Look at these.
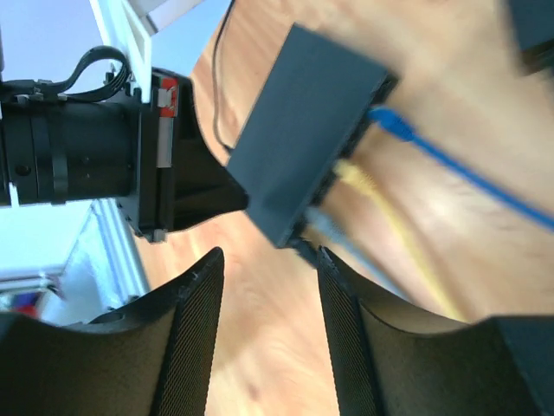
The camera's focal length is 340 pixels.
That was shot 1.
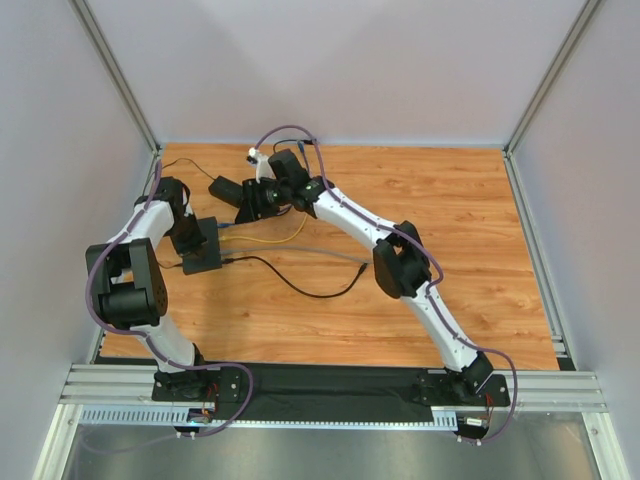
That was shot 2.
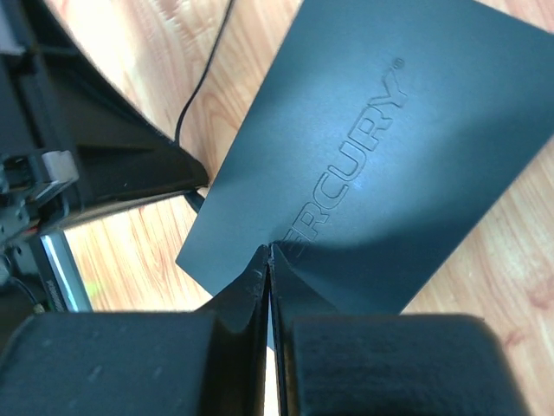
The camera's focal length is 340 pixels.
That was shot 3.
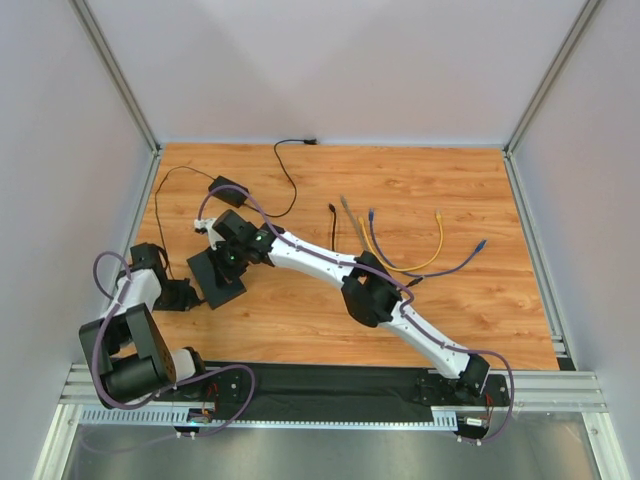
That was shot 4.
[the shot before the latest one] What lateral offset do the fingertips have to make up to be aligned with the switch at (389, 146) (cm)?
4.4 centimetres right
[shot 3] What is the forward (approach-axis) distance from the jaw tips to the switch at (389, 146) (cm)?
About 1.4 centimetres
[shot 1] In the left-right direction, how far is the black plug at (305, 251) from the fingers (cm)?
2.6 centimetres right
